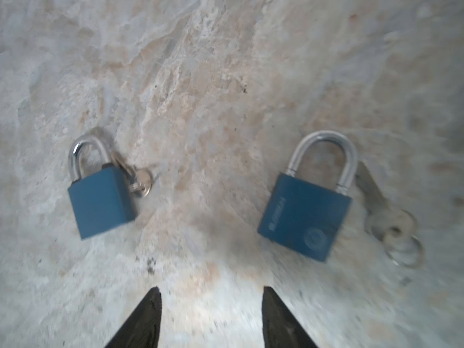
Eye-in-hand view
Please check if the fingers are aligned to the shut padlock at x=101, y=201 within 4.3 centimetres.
No.
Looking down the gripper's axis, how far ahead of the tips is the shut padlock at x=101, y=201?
Along where the gripper points, the separation between its tips and the shut padlock at x=101, y=201 is 5.7 centimetres.
